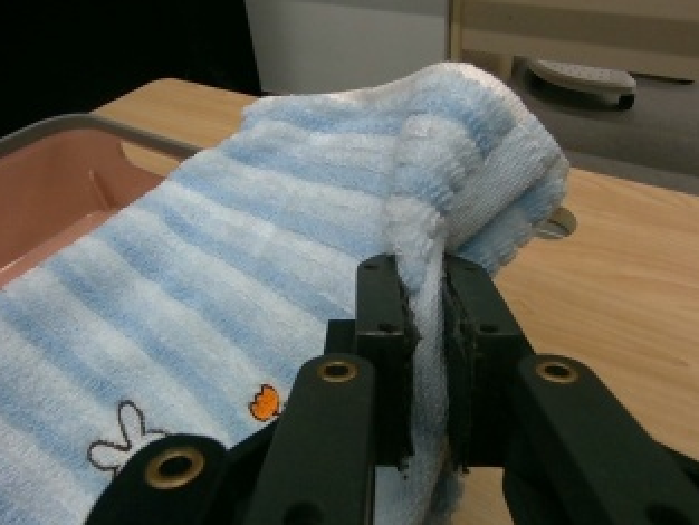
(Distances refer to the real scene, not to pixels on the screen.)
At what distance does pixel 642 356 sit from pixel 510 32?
4.047ft

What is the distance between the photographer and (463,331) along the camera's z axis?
80 millimetres

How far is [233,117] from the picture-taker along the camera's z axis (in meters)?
0.56

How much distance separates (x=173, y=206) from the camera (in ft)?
0.58

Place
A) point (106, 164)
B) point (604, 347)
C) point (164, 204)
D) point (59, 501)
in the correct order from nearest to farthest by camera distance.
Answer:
point (59, 501) < point (164, 204) < point (604, 347) < point (106, 164)

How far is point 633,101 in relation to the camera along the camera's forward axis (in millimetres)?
1643

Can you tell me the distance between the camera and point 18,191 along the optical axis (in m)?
0.39

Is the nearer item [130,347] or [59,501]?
[59,501]

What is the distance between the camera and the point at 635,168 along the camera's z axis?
1383 mm

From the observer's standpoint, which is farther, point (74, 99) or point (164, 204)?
point (74, 99)

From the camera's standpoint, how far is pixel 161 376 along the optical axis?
0.14 metres

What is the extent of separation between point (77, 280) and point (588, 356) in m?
0.27

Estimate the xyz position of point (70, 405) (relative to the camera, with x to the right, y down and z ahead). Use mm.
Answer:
(-73, 38, 131)

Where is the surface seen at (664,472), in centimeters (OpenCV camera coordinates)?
(3.3, 2.2, 4.8)

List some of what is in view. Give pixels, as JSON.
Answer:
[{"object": "towel", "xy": [461, 175]}]

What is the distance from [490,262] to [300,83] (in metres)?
1.66

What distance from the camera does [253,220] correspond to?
0.17m

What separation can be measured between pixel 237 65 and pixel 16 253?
1.25m
